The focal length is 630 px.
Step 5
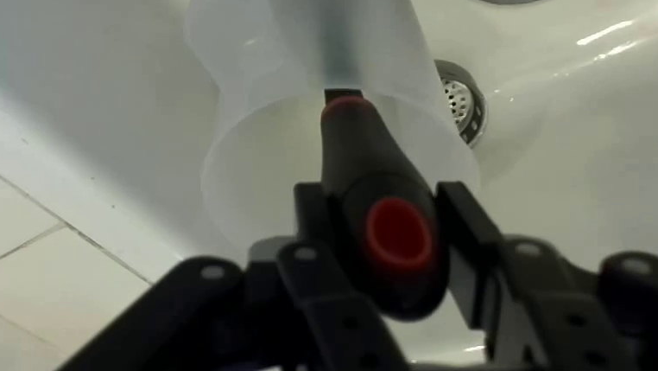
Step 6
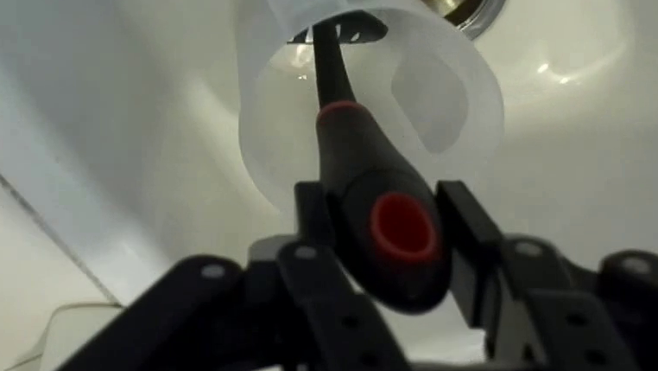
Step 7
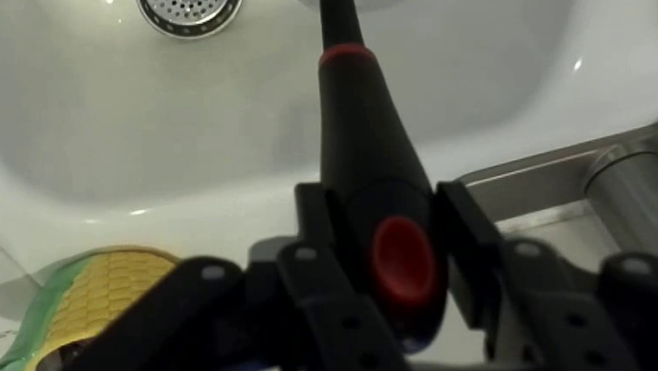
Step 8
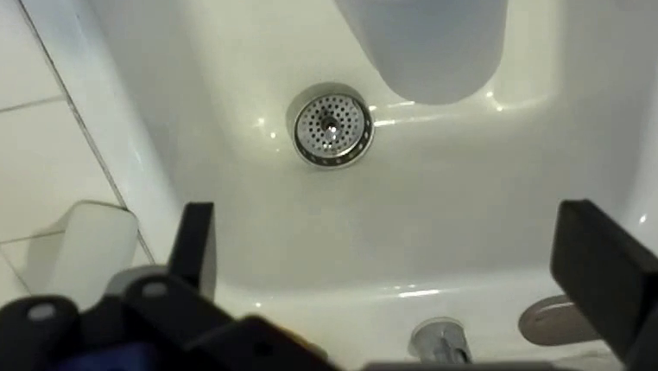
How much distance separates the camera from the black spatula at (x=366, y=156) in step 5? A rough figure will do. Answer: 7 inches
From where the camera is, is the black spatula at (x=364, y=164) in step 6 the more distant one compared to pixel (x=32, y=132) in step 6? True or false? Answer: false
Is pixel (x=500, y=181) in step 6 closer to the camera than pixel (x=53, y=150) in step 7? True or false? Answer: false
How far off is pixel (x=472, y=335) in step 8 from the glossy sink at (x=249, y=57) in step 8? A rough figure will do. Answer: 13 inches
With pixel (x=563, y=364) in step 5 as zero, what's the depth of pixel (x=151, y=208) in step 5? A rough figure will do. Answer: 10 inches
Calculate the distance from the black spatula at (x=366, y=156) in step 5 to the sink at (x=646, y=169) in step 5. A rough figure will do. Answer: 12 inches
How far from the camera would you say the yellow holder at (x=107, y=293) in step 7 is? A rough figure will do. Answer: 15 inches
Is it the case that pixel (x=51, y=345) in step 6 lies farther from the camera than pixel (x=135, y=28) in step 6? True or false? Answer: false
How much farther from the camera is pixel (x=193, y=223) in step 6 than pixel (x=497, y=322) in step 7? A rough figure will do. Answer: 11 inches
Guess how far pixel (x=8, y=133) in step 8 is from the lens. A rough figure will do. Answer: 16 inches
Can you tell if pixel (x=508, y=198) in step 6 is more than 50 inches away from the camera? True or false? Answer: false
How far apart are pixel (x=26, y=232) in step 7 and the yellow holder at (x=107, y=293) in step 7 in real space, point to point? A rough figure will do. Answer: 3 inches
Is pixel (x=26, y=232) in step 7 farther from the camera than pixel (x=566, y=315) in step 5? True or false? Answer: true
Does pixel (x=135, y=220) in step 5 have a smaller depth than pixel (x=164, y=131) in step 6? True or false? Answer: true
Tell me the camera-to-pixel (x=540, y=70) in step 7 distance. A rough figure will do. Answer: 15 inches
